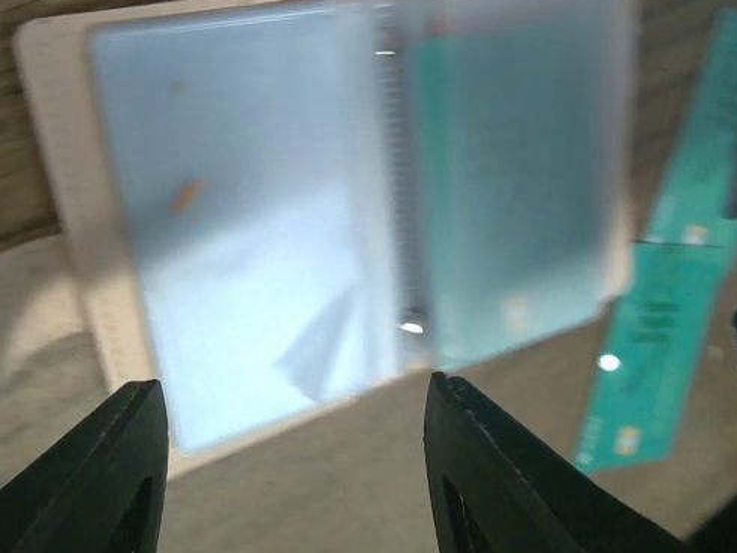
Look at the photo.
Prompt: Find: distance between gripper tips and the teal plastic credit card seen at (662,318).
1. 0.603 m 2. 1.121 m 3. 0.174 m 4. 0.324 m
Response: 3.

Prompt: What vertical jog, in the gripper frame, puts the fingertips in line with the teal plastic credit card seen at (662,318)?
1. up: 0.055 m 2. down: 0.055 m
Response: 2.

